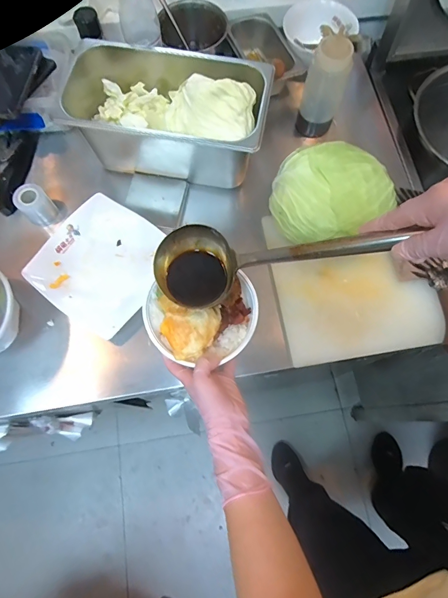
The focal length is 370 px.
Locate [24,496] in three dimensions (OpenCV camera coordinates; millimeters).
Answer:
(-685, 678, 1263)

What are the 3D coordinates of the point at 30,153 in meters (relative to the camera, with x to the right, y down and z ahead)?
(-0.381, -0.287, 0.723)

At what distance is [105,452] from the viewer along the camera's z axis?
127.5 cm

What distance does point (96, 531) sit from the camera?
1200 mm

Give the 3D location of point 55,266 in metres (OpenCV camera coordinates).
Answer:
(-0.282, -0.055, 0.616)

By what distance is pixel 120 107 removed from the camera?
2.080ft

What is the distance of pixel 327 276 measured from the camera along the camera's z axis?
24.33 inches

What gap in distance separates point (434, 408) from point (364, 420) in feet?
1.752

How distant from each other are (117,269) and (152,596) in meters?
1.116

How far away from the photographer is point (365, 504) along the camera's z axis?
47.41 inches

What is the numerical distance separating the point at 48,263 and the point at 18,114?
0.267 metres

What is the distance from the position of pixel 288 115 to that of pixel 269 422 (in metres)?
0.982

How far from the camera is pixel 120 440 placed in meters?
1.287

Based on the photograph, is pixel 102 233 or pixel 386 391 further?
pixel 386 391

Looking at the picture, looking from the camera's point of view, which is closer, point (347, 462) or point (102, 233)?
point (102, 233)

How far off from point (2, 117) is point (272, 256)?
0.542 meters

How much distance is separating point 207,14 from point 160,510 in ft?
4.567

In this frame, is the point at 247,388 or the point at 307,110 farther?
the point at 247,388

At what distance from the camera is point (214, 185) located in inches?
26.97

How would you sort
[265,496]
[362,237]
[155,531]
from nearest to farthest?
[362,237] < [265,496] < [155,531]

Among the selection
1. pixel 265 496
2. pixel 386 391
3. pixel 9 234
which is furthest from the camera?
pixel 386 391

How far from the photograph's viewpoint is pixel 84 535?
119.2cm

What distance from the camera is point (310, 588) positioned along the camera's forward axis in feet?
1.143
